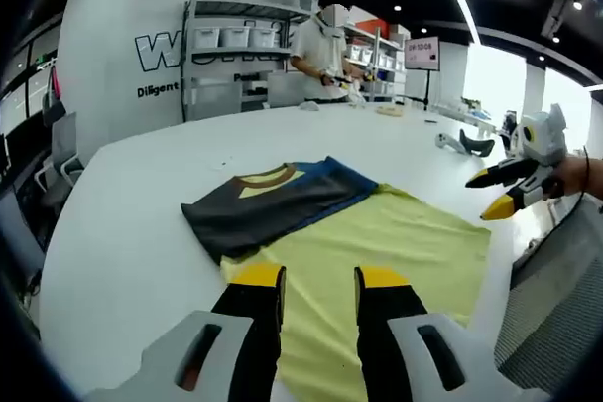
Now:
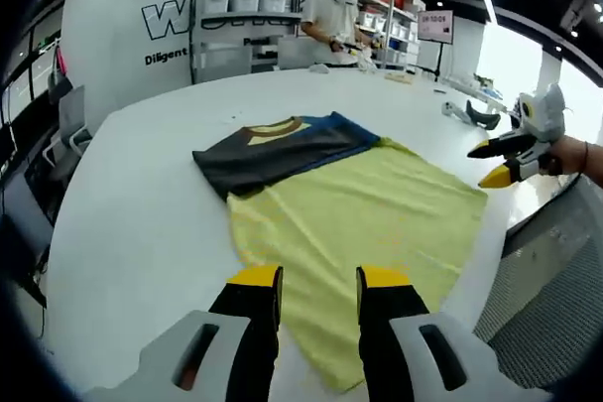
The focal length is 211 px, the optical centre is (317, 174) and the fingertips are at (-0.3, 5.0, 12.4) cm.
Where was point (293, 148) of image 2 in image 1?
[287, 201]
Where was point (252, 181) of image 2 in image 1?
[246, 243]
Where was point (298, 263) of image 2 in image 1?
[298, 331]
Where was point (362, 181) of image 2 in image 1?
[362, 234]
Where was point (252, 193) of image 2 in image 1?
[246, 255]
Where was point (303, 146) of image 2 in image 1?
[299, 198]
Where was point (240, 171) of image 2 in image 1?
[233, 230]
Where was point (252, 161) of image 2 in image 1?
[245, 218]
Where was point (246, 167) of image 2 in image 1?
[239, 225]
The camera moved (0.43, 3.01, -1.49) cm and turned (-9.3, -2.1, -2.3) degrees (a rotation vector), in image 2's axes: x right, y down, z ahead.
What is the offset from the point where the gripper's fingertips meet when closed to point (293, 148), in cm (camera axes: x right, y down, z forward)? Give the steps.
In image 1: (287, 201)
Lens distortion: small
With the camera's turn undone = (287, 201) rotated by (9.3, 2.1, 2.3) degrees = (295, 166)
Disparity in y = 166 − 148 = 18 px
Pixels from centre = 166 − 174 = -8 px
Depth = (focal length × move down − pixels from centre × move ahead) ÷ disparity = (211 × 3.01 − (-8) × (-1.49)) ÷ 18 = (635.11 − 11.92) ÷ 18 = 623.19 ÷ 18 = 34.6 cm
Right of the camera ≈ -4.1 cm
Down from the camera ≈ -4.3 cm
Offset = (right, down, depth) − fingertips = (-4.1, -4.3, 34.6) − (-0.3, 5.0, 12.4) = (-3.8, -9.3, 22.2) cm
Would the fingertips close on that exact spot? no
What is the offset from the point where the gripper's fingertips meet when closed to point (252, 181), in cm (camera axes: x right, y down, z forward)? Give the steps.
In image 1: (246, 243)
Lens distortion: too large to triangulate
Depth by eye ≈ 26.4 cm
Right of the camera ≈ -8.4 cm
Down from the camera ≈ 0.9 cm
Offset = (right, down, depth) − fingertips = (-8.4, 0.9, 26.4) − (-0.3, 5.0, 12.4) = (-8.1, -4.1, 14.0) cm
Would the fingertips close on that exact spot? no
